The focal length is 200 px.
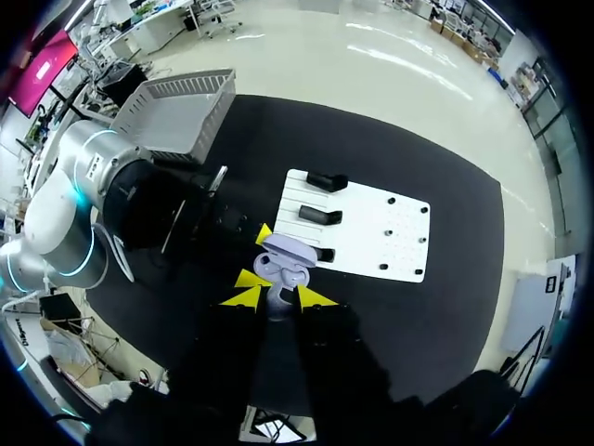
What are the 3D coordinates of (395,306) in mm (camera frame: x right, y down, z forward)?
(199, 162, 290)

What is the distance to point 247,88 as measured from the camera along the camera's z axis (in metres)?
1.40

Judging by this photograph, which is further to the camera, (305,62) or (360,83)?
(305,62)

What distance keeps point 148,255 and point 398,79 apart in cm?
231.8

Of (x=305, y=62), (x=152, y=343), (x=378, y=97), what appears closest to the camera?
(x=152, y=343)

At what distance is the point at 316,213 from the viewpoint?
1.007 ft

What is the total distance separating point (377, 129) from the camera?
373 mm

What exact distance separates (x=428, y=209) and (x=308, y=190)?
0.25m

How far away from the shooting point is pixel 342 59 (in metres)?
1.48

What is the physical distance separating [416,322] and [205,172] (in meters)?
0.51

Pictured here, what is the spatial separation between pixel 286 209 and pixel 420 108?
1851 millimetres

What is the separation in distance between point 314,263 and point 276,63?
2028 mm

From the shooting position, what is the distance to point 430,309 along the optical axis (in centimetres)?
28.0

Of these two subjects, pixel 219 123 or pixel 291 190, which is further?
pixel 219 123

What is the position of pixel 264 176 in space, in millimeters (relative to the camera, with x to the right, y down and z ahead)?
(-40, -75, 354)

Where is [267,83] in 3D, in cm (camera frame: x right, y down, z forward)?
(-15.7, -115.7, 140.9)

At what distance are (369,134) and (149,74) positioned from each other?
2.94 meters

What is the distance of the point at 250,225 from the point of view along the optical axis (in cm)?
18.2

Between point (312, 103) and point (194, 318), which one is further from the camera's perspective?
point (312, 103)

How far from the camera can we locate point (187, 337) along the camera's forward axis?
289mm

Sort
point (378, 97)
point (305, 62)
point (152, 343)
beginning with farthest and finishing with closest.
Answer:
1. point (305, 62)
2. point (378, 97)
3. point (152, 343)

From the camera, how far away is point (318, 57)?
1.49m

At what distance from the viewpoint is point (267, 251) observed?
17.2cm
